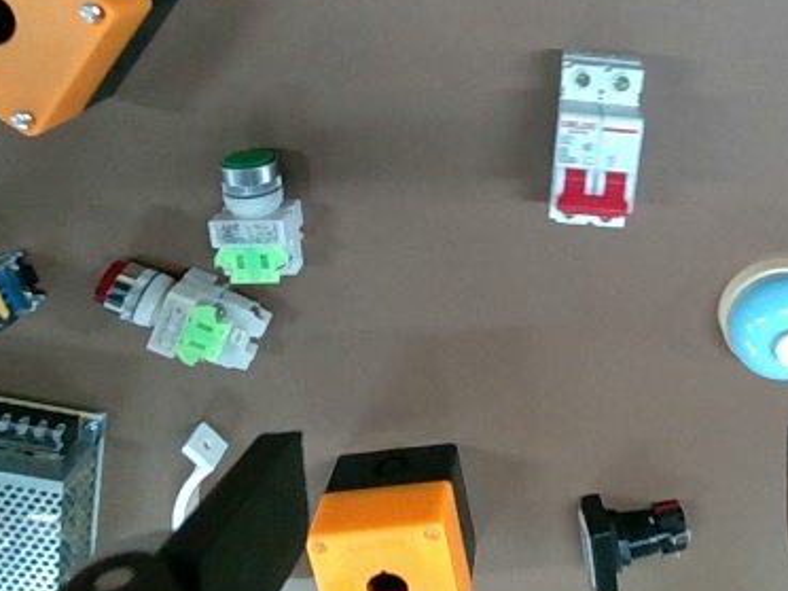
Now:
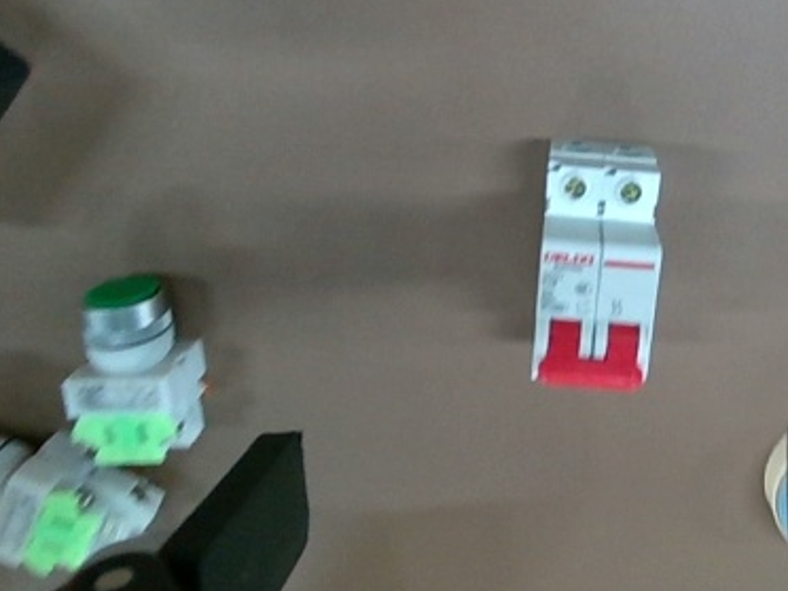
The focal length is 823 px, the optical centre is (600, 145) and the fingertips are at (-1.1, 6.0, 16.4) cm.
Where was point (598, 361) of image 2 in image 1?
[598, 197]
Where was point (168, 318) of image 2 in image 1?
[279, 180]
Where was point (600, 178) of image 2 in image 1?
[600, 73]
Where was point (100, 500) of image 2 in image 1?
[229, 314]
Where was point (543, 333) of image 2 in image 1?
[560, 178]
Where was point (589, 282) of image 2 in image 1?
[592, 142]
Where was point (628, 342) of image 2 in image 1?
[618, 184]
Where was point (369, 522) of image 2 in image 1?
[421, 337]
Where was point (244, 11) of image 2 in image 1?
out of view
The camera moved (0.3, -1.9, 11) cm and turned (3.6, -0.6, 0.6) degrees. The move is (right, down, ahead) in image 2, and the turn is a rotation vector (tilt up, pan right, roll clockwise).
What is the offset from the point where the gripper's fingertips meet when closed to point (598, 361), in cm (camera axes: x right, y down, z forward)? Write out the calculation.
Match in image 1: (598, 197)
Lens distortion: small
Without the rotation = (598, 197) rotated by (-3.6, 0.6, -0.6) degrees = (607, 249)
Disparity in y = 249 - 361 = -112 px
Pixels from centre = 249 - 145 = 104 px
Depth = (focal length * move down - pixels from centre * move ahead) / disparity = (823 * (-1.9) - 104 * 11) / (-112) = (-1563.7 - 1144) / (-112) = -2707.7 / (-112) = 24.2 cm
Right of the camera = (x - centre x) * depth / focal length = (598 - 600) * 24.2 / 823 = -0.1 cm
Down from the camera = (y - centre y) * depth / focal length = (361 - 145) * 24.2 / 823 = 6.4 cm
From the fingertips = (right, down, depth) - fingertips = (-0.1, 6.4, 24.2) - (-1.1, 6.0, 16.4) = (1.0, 0.4, 7.8) cm
Between the fingers? no
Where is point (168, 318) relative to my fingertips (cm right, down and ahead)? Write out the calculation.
Match in image 1: (279, 180)
Lens distortion: small
Without the rotation = (279, 180) rotated by (-3.6, 0.6, -0.6) degrees = (288, 235)
Disparity in x = 288 - 168 = 120 px
Pixels from centre = 288 - 600 = -312 px
Depth = (focal length * move right - pixels from centre * move ahead) / disparity = (823 * 0.3 - (-312) * 11) / 120 = (246.9 - (-3432)) / 120 = 3678.9 / 120 = 30.7 cm
Right of the camera ≈ -16.3 cm
Down from the camera ≈ 6.5 cm
From the fingertips = (right, down, depth) - fingertips = (-16.3, 6.5, 30.7) - (-1.1, 6.0, 16.4) = (-15.2, 0.5, 14.3) cm
Between the fingers? no
